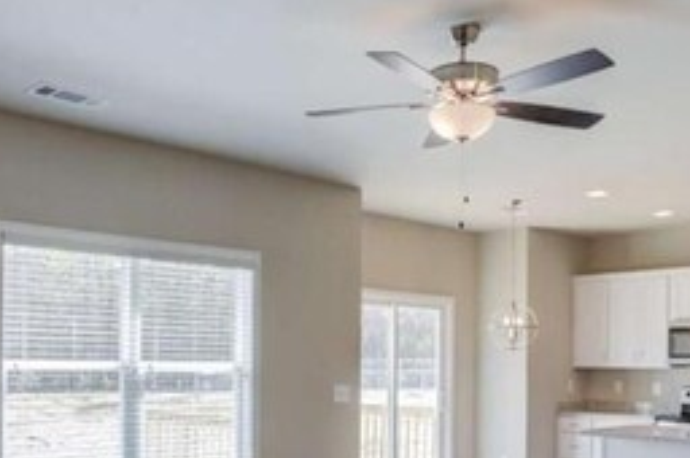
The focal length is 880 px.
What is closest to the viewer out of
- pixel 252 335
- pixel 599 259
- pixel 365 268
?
pixel 252 335

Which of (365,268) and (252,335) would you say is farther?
(365,268)

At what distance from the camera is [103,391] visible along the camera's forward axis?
516cm

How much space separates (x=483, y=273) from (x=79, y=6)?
20.2 feet

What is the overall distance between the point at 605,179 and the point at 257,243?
8.40 feet

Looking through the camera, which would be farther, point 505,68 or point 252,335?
point 252,335

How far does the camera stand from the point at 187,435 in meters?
5.55

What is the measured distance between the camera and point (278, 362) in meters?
6.11

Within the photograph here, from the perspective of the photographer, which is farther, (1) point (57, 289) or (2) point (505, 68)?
(1) point (57, 289)

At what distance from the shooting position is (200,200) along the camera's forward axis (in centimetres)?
576

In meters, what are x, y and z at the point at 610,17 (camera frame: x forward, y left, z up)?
(3.62, -1.02, 0.80)

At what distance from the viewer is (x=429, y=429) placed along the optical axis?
844 cm

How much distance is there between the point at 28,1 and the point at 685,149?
13.3 ft

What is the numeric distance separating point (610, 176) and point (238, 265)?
8.94 feet

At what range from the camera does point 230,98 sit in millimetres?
4619

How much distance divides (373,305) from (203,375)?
8.68ft

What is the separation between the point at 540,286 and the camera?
345 inches

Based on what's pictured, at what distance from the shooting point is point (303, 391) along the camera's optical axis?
247 inches

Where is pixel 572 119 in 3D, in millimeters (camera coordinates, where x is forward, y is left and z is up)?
(3647, -897, 416)

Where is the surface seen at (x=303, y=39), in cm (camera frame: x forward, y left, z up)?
(381, 18, 77)

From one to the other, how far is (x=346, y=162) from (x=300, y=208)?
58 cm

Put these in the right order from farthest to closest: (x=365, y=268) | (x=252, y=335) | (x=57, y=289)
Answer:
(x=365, y=268) → (x=252, y=335) → (x=57, y=289)

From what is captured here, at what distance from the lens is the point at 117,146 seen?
212 inches
